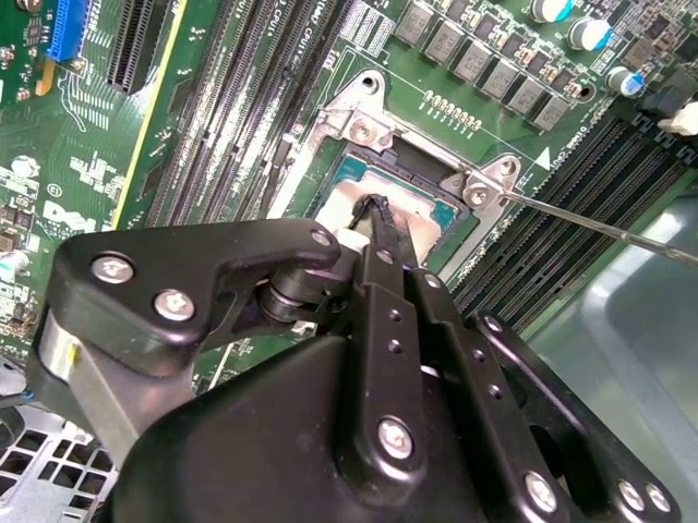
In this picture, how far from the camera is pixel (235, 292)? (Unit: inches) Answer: About 3.9 inches.
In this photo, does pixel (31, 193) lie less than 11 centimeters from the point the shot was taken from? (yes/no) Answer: No.
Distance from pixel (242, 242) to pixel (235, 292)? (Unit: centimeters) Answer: About 1.2 centimeters.
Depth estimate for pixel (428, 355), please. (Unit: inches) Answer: About 4.1 inches.
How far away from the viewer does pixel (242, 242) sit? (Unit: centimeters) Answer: About 9.8 centimeters.
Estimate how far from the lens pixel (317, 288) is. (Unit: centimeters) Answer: About 11.4 centimeters.
